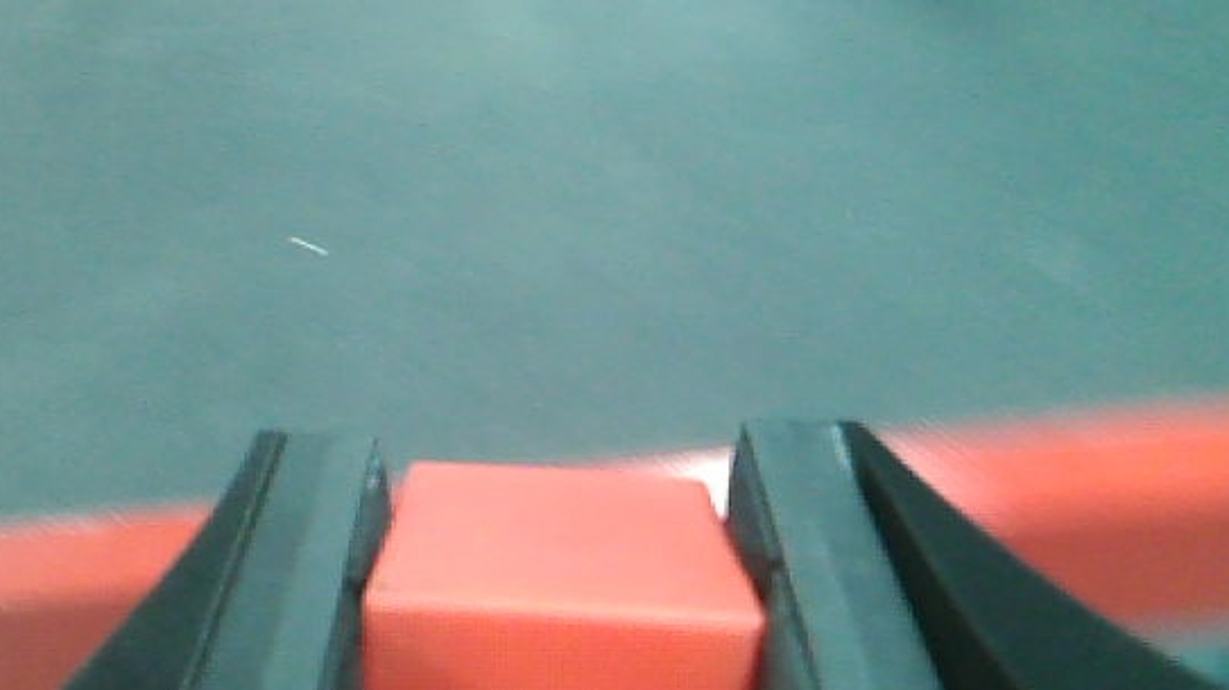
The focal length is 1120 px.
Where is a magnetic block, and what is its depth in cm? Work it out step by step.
Pixel: (562, 618)
Edge pixels: (365, 620), (763, 620)
Size in pixels = 763 - 365 = 398 px
True size: about 3.0 cm
Depth = focal length * true size / size in pixels = 1120 * 3.0 / 398 = 8.4 cm
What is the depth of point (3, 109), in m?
0.691
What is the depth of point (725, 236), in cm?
56.5
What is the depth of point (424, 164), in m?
0.627
